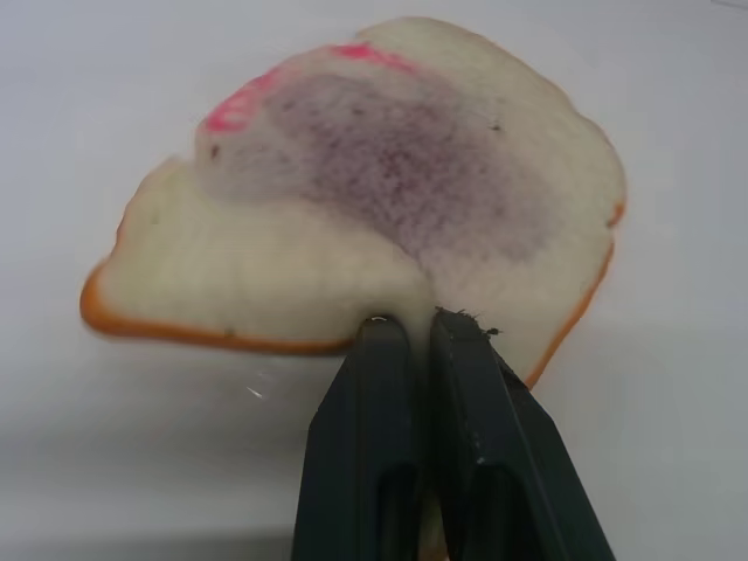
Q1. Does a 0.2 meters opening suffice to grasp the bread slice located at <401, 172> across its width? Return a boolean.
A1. True

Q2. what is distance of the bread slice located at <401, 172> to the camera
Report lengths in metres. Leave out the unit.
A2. 0.109

